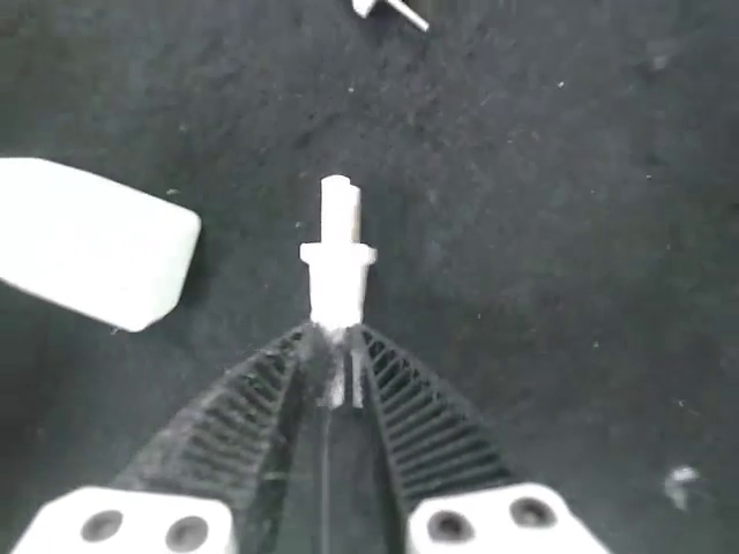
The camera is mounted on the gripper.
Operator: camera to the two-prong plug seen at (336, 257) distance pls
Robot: 108 millimeters.
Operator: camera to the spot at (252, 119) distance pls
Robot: 137 millimeters.
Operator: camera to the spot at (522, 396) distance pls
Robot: 153 millimeters.
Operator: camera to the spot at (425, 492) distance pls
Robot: 78 millimeters.
